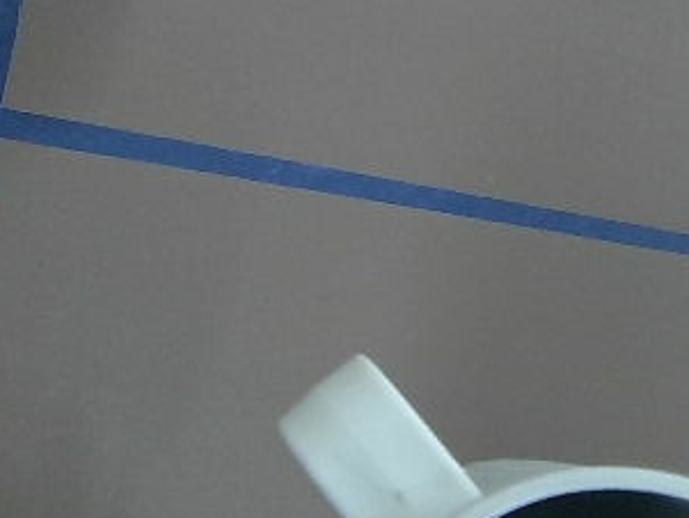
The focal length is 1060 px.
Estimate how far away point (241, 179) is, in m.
0.392
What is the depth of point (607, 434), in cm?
50.4
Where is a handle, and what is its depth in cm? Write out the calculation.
Location: (371, 457)
Endpoints: (329, 501), (425, 422)
Size in pixels = √((425 - 329)² + (501 - 422)²) = 124 px
True size ≈ 2.0 cm
Distance from the camera = focal length · true size / size in pixels = 1060 · 2.0 / 124 = 17.1 cm
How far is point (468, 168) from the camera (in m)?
0.440
